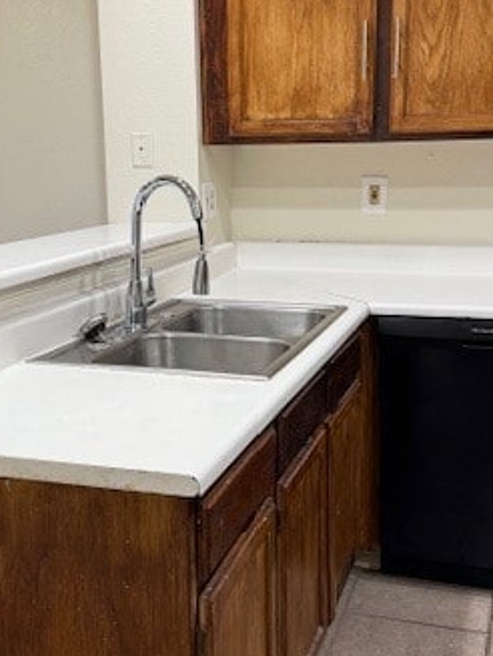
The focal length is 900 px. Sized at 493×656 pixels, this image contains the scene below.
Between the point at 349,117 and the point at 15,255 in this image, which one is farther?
the point at 349,117

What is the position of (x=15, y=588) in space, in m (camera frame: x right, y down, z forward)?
(-0.35, 0.39, 1.36)

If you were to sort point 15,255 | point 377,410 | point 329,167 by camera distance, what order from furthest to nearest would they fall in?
point 329,167
point 377,410
point 15,255

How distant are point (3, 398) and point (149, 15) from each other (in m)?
1.71

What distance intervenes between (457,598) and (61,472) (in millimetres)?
1640

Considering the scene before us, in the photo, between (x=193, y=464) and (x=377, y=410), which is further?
(x=377, y=410)

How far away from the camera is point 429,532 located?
259 cm

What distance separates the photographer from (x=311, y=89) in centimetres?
276

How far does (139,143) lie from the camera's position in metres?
2.98

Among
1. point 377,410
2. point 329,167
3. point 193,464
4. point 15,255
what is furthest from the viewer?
point 329,167

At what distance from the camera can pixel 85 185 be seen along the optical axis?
11.5 ft

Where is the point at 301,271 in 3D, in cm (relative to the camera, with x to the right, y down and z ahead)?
(19, -19, 310)

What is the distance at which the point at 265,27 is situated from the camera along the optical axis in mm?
2775

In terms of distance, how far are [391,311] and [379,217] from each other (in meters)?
0.67

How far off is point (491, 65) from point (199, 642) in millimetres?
1958

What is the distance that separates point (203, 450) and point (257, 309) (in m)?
1.09

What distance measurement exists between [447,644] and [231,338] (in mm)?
977

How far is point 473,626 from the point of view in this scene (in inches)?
95.3

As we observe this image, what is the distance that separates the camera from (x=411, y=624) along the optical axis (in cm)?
243

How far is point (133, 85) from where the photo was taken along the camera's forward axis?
9.67 feet

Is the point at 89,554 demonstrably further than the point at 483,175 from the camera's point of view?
No

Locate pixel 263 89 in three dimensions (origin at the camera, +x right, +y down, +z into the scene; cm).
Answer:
(5, -75, 281)

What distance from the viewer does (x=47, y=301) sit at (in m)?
1.95
